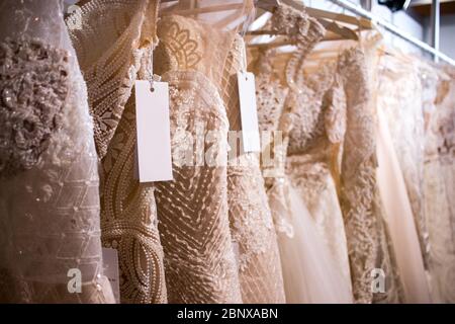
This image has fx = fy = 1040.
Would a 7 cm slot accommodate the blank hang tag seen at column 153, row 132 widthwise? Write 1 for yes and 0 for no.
1
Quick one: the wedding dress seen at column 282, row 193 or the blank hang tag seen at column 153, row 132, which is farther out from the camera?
The wedding dress.
